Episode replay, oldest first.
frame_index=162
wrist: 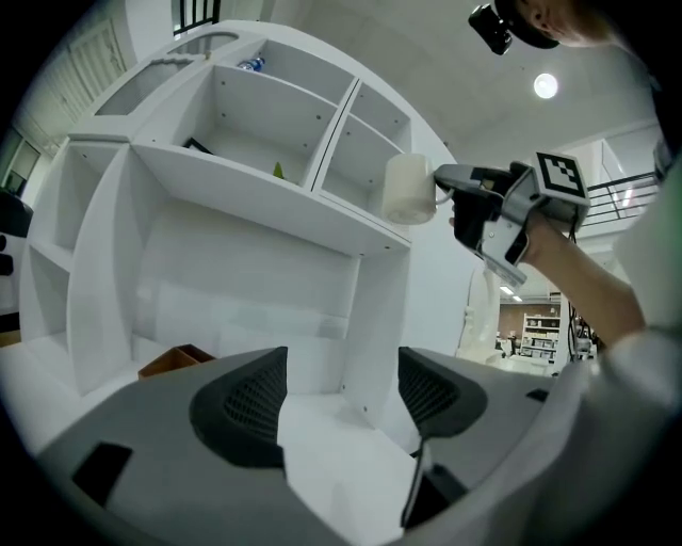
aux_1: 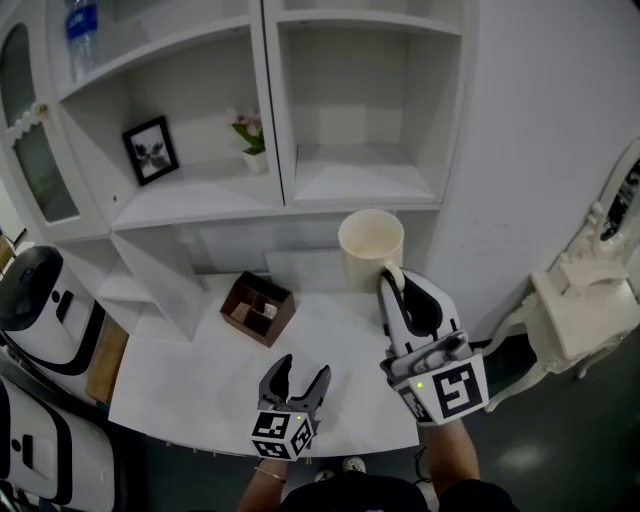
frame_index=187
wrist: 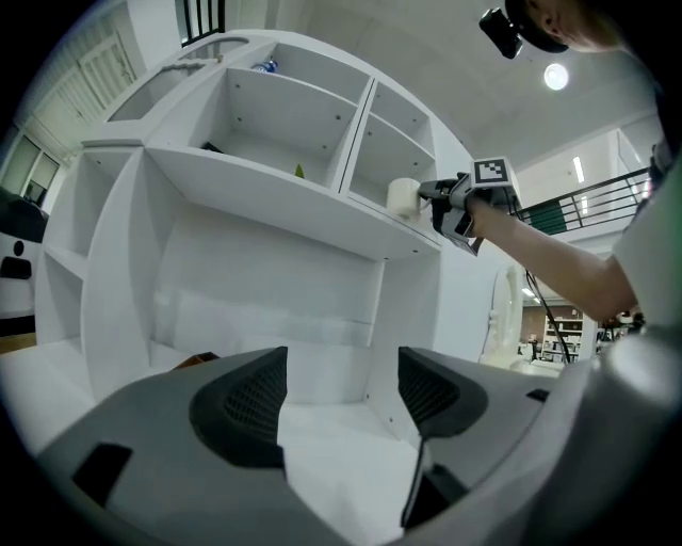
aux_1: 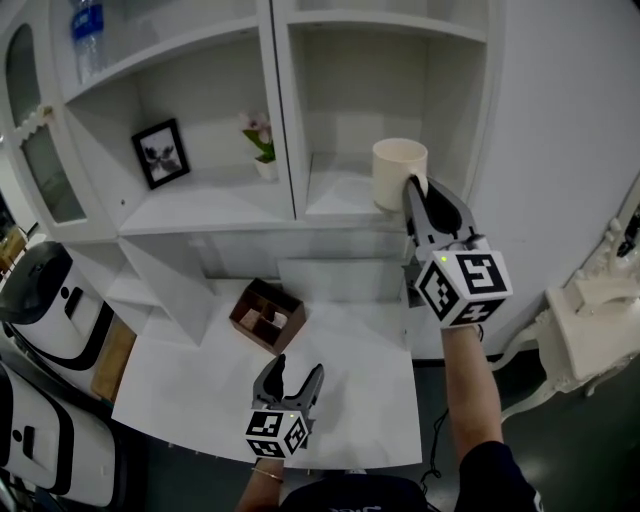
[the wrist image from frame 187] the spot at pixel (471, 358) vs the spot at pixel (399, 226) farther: The spot at pixel (471, 358)
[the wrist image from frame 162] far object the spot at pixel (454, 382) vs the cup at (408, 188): The cup at (408, 188)
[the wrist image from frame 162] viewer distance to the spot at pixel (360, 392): 419 millimeters
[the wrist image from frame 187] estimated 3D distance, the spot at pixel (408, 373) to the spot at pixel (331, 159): 556 millimeters
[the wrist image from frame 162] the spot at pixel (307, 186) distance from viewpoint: 284 millimeters
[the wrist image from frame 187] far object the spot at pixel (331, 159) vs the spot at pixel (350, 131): The spot at pixel (331, 159)
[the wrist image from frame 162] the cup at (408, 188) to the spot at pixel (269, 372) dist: 258 millimeters
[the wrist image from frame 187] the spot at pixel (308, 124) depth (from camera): 389 millimeters
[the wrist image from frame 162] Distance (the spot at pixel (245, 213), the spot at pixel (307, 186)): 235 millimeters
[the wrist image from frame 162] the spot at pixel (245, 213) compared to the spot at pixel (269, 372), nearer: The spot at pixel (269, 372)
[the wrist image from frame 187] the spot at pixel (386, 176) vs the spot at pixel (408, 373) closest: The spot at pixel (408, 373)
